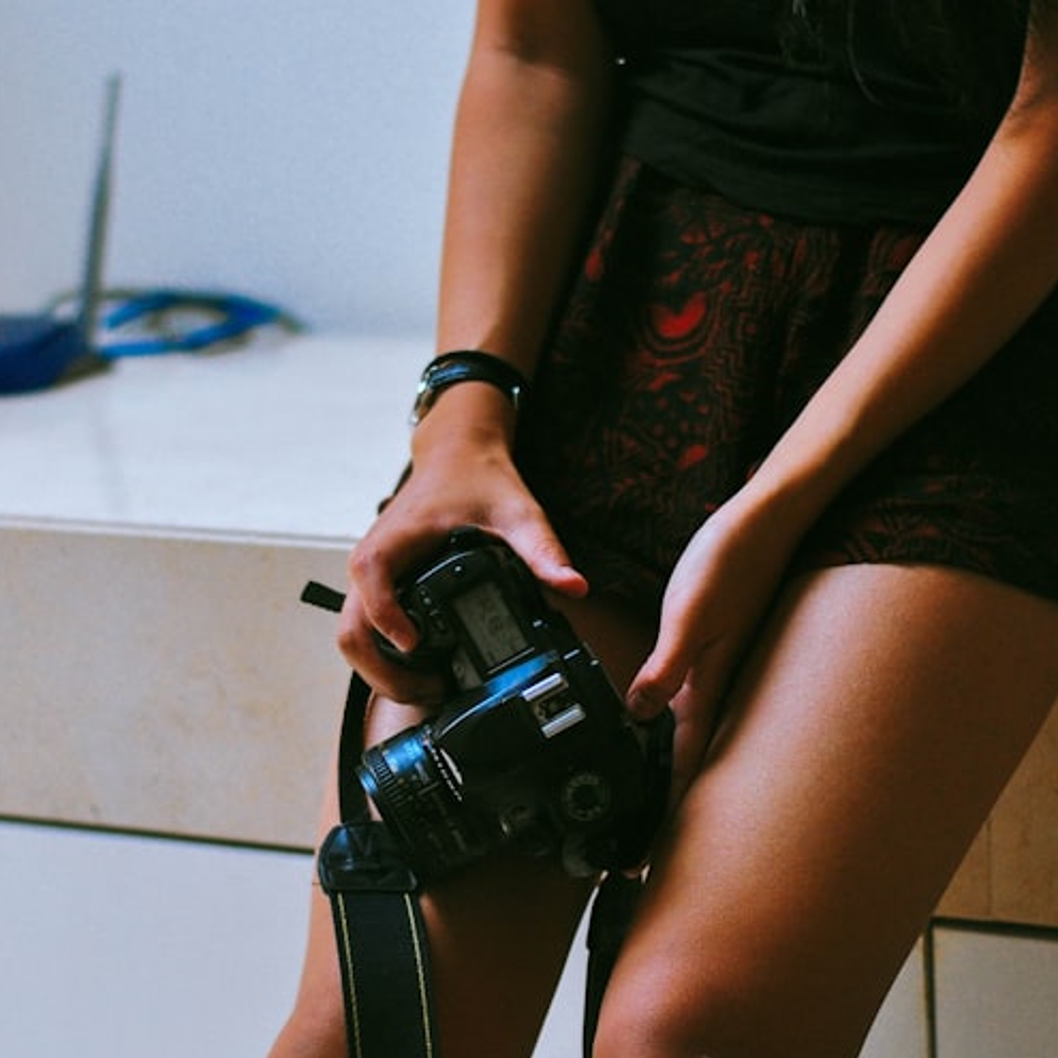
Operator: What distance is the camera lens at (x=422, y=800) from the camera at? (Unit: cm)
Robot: Looks like 143.4 centimetres.
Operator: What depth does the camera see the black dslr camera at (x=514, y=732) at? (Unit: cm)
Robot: Approximately 141.7 centimetres.
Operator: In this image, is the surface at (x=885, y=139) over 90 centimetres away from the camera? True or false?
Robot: True.
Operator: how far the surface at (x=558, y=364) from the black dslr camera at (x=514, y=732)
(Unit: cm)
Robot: Approximately 22.5 centimetres.
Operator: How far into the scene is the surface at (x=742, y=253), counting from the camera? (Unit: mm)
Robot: Close to 1531 millimetres.
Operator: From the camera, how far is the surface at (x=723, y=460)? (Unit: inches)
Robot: It's 58.8 inches away.
